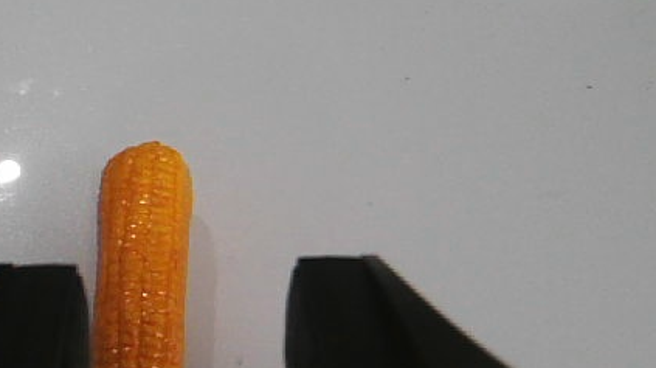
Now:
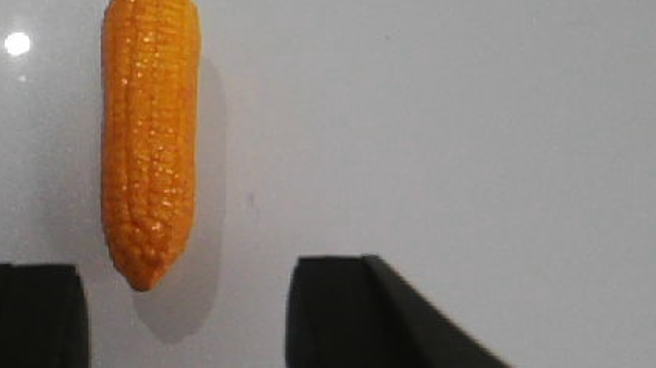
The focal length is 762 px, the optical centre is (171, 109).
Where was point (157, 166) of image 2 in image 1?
[147, 330]
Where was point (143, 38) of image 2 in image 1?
[138, 200]
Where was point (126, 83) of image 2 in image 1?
[120, 243]
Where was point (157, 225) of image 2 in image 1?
out of view
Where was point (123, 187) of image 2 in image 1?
[113, 350]
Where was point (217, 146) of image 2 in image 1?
[207, 307]
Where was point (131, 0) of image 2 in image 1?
[128, 163]
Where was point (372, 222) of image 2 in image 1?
out of view
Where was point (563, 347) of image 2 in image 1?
out of view
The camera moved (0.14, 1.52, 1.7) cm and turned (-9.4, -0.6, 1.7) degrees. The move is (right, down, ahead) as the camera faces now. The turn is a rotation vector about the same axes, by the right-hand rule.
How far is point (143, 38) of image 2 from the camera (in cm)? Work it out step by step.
In image 1: (138, 200)
Lens distortion: small
Corrected for the turn = (138, 200) rotated by (9.4, 0.6, -1.7) degrees = (147, 75)
Disparity in y = 75 - 38 = 37 px
Pixels from centre = 75 - 109 = -34 px
Depth = (focal length · move down - pixels from centre · move ahead) / disparity = (762 · 1.52 - (-34) · 1.7) / 37 = (1158.24 - (-57.8)) / 37 = 1216.04 / 37 = 32.9 cm
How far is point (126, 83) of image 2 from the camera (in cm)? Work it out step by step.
In image 1: (120, 243)
Lens distortion: small
Corrected for the turn = (120, 243) rotated by (9.4, 0.6, -1.7) degrees = (131, 118)
Disparity in y = 118 - 83 = 35 px
Pixels from centre = 118 - 109 = 9 px
Depth = (focal length · move down - pixels from centre · move ahead) / disparity = (762 · 1.52 - 9 · 1.7) / 35 = (1158.24 - 15.3) / 35 = 1142.94 / 35 = 32.7 cm
